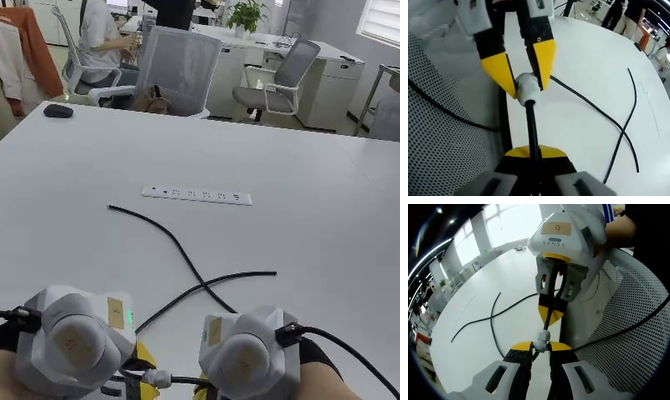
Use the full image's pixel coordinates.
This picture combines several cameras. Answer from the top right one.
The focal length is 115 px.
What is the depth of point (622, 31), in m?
1.382
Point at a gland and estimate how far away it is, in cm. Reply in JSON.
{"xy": [527, 87], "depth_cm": 10.0}
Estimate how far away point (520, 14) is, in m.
0.081
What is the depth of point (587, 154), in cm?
19.3
